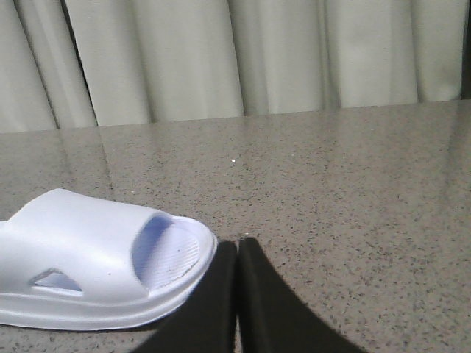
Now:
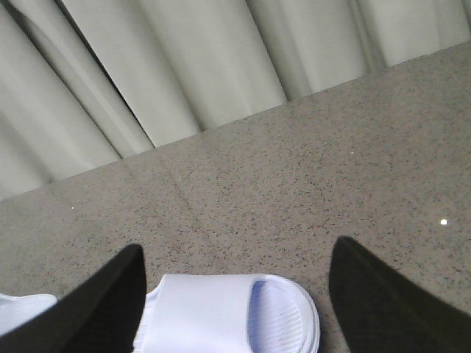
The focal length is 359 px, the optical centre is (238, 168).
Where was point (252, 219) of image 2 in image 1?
[177, 187]
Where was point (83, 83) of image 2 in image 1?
[45, 37]
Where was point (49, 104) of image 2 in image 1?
[1, 49]
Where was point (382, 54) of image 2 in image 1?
[339, 96]
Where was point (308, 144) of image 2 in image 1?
[254, 144]
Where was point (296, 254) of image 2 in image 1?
[213, 217]
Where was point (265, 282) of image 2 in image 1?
[171, 223]
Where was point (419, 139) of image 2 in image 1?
[356, 154]
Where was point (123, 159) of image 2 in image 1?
[60, 129]
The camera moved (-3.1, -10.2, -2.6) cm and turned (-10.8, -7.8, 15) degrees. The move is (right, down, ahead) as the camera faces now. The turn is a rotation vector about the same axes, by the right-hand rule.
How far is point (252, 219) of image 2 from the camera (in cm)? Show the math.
In image 1: (177, 187)
Lens distortion: small
Without the rotation = (177, 187) rotated by (10.8, 7.8, -15) degrees = (224, 129)
Disparity in y = 129 - 219 = -90 px
Pixels from centre = 129 - 168 = -39 px
Depth = (focal length · move down - pixels from centre · move ahead) / disparity = (359 · (-10.2) - (-39) · (-2.6)) / (-90) = (-3661.8 - 101.4) / (-90) = -3763.2 / (-90) = 41.8 cm
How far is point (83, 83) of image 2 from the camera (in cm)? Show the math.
In image 1: (45, 37)
Lens distortion: small
Without the rotation = (45, 37) rotated by (10.8, 7.8, -15) degrees = (57, 18)
Disparity in y = 18 - 83 = -65 px
Pixels from centre = 18 - 168 = -150 px
Depth = (focal length · move down - pixels from centre · move ahead) / disparity = (359 · (-10.2) - (-150) · (-2.6)) / (-65) = (-3661.8 - 390) / (-65) = -4051.8 / (-65) = 62.3 cm
